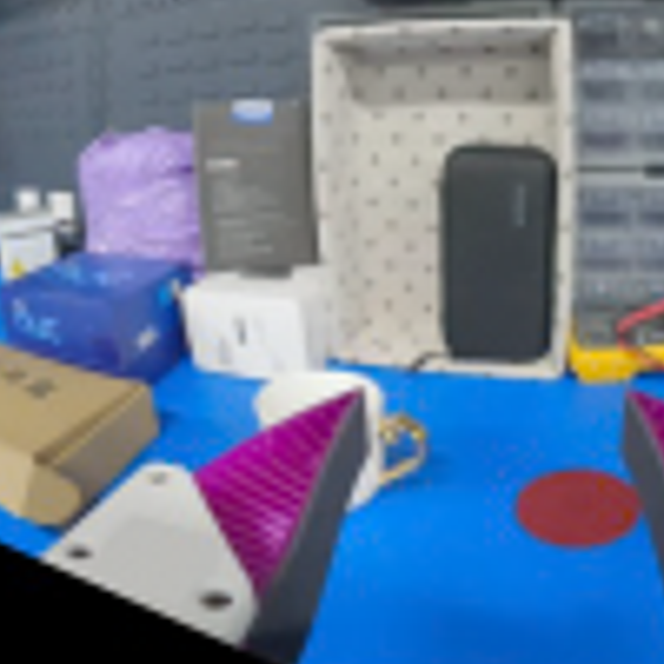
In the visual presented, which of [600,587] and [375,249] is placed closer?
[600,587]

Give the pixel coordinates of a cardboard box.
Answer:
(16, 428)

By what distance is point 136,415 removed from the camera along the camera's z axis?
1.600ft

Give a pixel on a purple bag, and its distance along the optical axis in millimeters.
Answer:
(142, 195), 699 millimeters

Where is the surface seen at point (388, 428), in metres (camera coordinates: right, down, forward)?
(0.035, 0.066, 0.393)

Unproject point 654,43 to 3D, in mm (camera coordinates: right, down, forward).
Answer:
(317, -281, 461)

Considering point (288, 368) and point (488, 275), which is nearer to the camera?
point (488, 275)

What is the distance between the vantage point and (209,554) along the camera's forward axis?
0.297ft

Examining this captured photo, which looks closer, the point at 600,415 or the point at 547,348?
the point at 600,415

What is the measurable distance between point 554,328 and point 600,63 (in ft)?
0.913

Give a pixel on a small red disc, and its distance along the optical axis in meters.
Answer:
(574, 501), 0.382 meters

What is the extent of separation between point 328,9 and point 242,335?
19.54 inches

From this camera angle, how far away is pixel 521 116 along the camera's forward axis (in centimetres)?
53.4

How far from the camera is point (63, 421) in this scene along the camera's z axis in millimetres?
420

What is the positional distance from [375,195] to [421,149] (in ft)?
0.251

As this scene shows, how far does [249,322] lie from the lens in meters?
0.605

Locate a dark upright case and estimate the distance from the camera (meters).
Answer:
(494, 255), 0.530 meters

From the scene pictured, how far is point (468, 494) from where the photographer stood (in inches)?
16.37

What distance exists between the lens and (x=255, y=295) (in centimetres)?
60.4

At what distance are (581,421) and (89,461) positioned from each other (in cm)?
41.1

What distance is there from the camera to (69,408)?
44.2 centimetres
